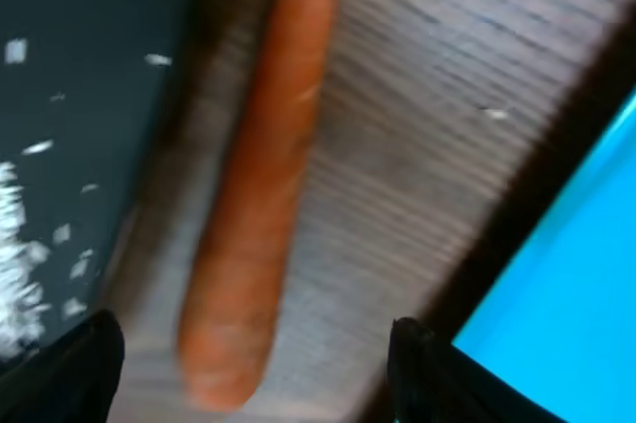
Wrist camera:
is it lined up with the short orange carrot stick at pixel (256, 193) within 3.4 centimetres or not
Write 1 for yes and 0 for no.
1
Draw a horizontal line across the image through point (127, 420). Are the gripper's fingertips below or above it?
Above.
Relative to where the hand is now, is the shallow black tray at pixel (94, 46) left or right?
Left.
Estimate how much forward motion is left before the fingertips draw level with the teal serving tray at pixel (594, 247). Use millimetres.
Around 30 millimetres.
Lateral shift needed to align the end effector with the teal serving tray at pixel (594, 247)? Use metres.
Right 0.095 metres.
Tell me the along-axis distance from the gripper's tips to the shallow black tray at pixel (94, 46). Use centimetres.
Around 5.7 centimetres.
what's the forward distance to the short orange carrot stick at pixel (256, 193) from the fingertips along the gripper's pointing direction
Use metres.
Around 0.038 metres.
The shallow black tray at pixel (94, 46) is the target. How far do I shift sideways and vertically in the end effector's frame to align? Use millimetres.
Left 45 millimetres, then up 52 millimetres.
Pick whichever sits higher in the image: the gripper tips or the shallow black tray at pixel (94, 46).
The shallow black tray at pixel (94, 46).
